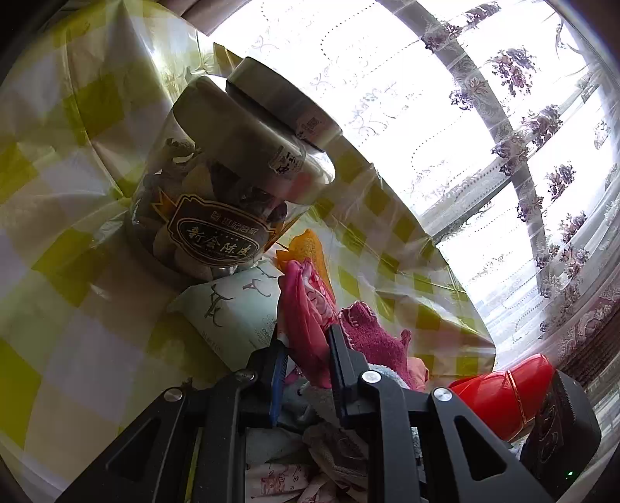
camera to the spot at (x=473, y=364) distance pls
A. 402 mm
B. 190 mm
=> A
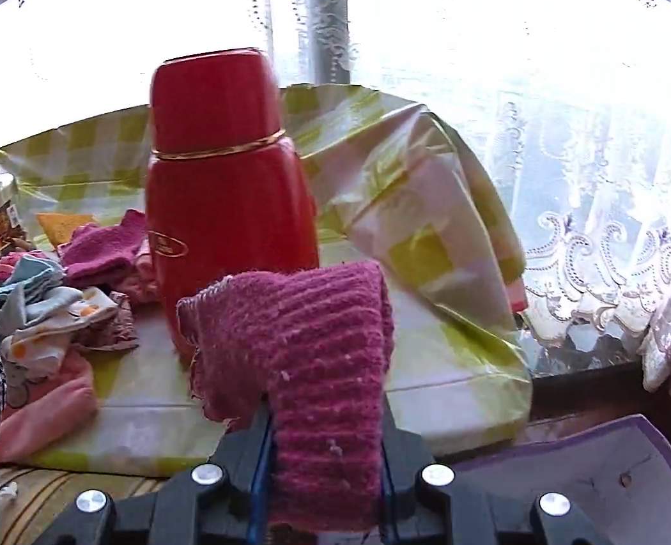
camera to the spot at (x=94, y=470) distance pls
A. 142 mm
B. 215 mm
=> B
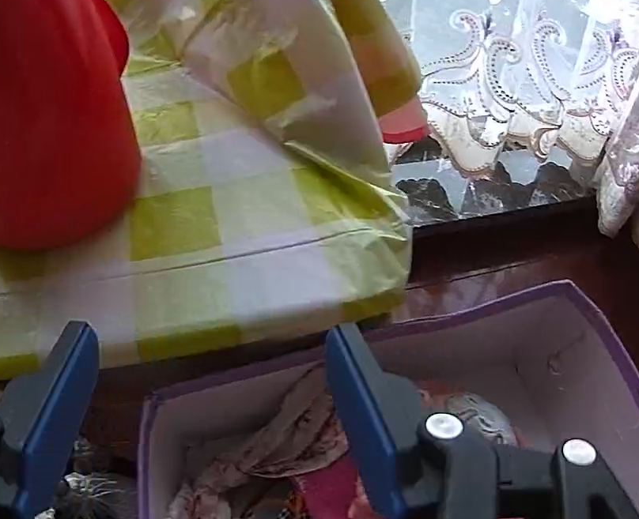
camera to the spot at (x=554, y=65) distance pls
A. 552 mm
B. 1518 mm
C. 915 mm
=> C
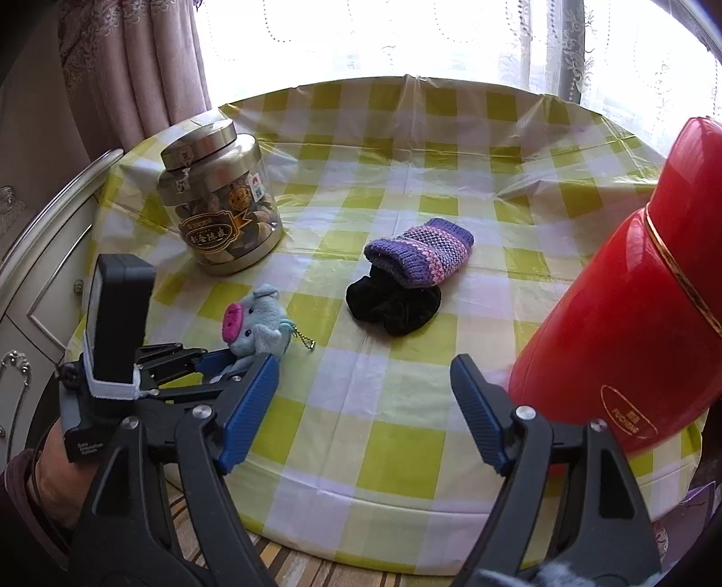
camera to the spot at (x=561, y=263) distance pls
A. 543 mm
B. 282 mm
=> B
